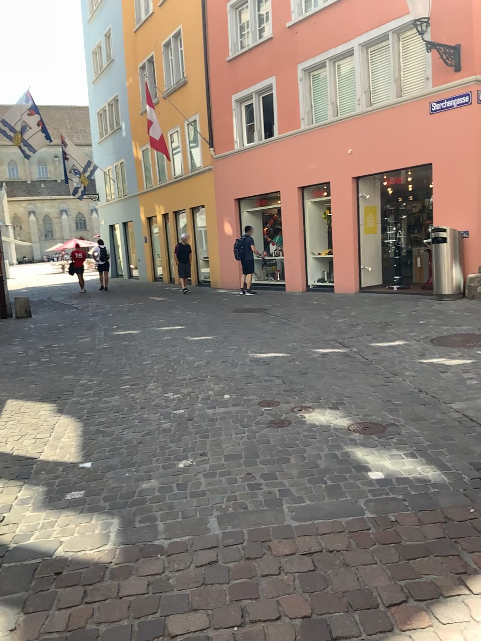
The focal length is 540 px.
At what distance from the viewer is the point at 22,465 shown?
3.41 metres

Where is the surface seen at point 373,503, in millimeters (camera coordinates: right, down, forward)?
(635, 890, 2578)

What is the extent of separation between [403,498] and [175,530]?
1109 millimetres

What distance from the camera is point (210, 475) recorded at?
9.80ft

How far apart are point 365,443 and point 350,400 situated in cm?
87

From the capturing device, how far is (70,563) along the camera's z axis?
2279 millimetres

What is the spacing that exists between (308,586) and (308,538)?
1.09 ft

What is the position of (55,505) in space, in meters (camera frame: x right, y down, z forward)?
(-0.98, 0.99, 2.83)

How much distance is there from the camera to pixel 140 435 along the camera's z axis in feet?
12.3

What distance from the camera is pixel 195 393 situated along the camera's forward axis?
4.76 metres

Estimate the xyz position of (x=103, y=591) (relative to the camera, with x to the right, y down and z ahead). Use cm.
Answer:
(-54, 105, 206)

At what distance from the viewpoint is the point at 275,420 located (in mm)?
3855

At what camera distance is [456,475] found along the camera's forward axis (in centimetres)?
285

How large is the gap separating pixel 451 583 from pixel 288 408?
2.22 metres

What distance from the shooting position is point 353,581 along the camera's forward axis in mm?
1994

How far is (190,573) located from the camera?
2115mm

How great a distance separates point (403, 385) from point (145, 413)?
2147 millimetres
